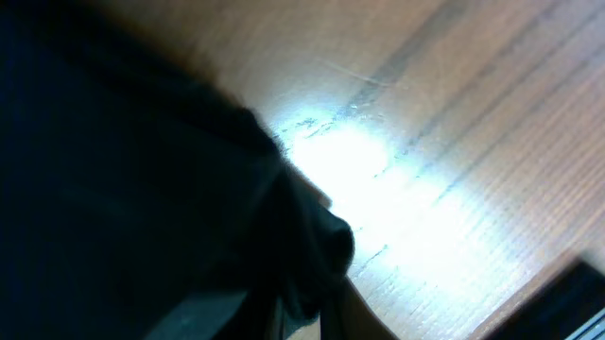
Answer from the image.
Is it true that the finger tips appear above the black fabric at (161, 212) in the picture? no
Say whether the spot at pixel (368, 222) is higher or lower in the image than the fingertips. higher
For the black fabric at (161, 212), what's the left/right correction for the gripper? left: 0.034 m
